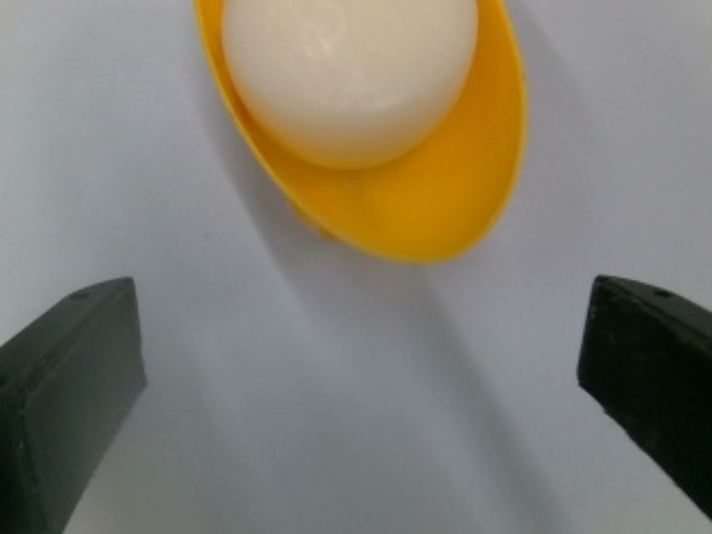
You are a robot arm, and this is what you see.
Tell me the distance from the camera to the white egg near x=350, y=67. 127 millimeters
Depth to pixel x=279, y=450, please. 165 millimeters
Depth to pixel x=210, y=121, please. 177 millimeters
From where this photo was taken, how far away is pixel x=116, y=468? 164 millimeters
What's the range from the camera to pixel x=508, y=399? 168 millimeters
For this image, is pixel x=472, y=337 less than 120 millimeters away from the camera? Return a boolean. False
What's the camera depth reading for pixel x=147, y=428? 165 millimeters
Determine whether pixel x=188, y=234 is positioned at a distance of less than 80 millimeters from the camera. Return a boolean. False
